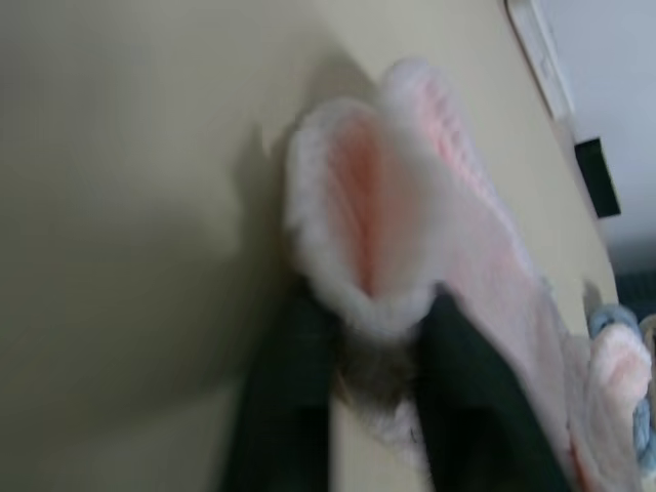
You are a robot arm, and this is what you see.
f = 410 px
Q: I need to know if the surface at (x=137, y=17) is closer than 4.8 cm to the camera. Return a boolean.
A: false
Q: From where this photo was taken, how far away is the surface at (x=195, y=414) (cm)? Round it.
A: 7 cm
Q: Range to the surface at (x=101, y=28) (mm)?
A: 73 mm
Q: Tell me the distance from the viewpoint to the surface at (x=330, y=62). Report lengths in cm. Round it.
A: 13 cm
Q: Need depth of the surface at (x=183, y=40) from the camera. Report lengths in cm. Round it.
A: 9 cm
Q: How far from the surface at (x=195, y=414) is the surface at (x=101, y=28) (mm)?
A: 73 mm
